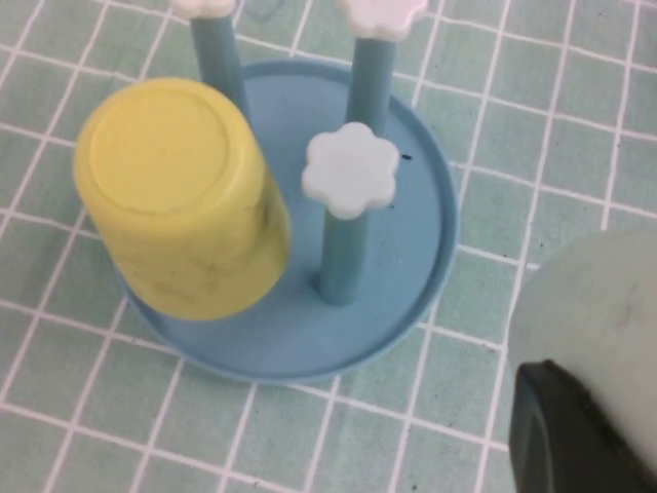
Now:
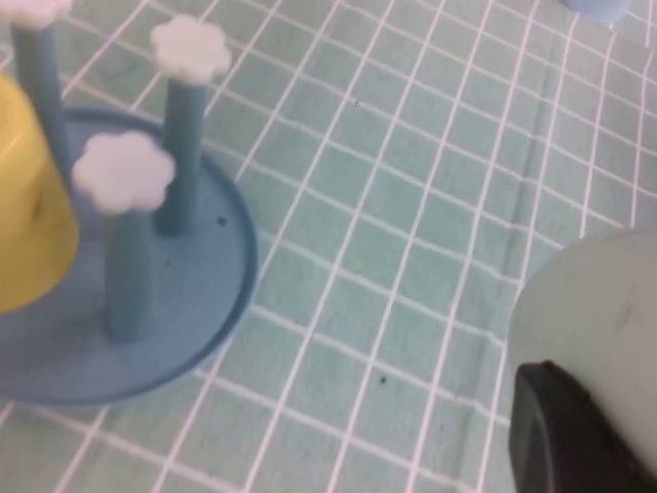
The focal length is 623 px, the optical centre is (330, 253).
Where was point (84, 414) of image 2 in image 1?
[321, 382]
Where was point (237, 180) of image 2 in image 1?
[414, 106]
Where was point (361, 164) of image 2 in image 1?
[547, 55]
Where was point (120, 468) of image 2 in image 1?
[365, 428]
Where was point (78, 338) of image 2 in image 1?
[297, 307]
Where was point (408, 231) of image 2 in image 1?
[613, 124]
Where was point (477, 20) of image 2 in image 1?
out of view
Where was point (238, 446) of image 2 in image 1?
[472, 393]
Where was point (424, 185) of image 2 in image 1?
[624, 62]
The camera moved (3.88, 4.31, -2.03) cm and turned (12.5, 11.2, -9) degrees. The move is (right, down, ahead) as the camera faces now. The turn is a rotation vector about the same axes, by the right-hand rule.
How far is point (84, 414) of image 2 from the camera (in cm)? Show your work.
Same point in image 1: (321, 382)
Lens distortion: small
Without the rotation = (321, 382) rotated by (-12.5, -11.2, 9) degrees = (158, 525)
Parallax in y = 525 - 414 = 111 px
Pixels from centre = 525 - 253 = 272 px
Depth = (focal length · move down - pixels from centre · move ahead) / parallax = (623 · 4.31 - 272 · (-2.03)) / 111 = (2685.13 - (-552.16)) / 111 = 3237.29 / 111 = 29.2 cm
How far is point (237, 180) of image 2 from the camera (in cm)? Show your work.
Same point in image 1: (414, 106)
Lens distortion: small
Without the rotation = (414, 106) rotated by (-12.5, -11.2, 9) degrees = (302, 250)
Parallax in y = 250 - 180 = 70 px
Pixels from centre = 250 - 253 = -3 px
Depth = (focal length · move down - pixels from centre · move ahead) / parallax = (623 · 4.31 - (-3) · (-2.03)) / 70 = (2685.13 - 6.09) / 70 = 2679.04 / 70 = 38.3 cm
